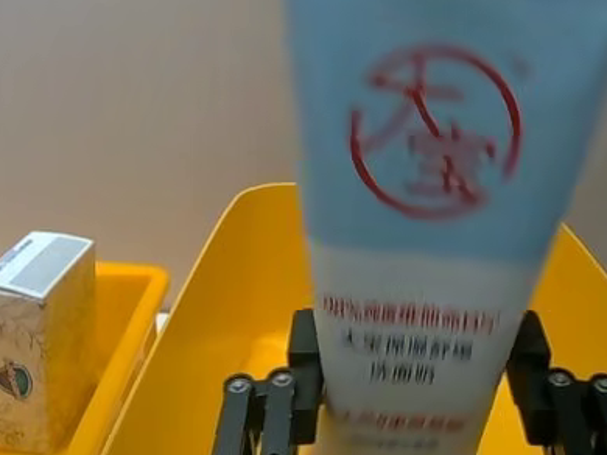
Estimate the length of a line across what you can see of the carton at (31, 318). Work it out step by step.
Real size ≈ 11.4 cm
Endpoints: (31, 232), (31, 452)
Apparent size = 452 - 232 = 220 px
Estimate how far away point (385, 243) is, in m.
0.13
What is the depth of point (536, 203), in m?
0.12
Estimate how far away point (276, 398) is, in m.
0.14
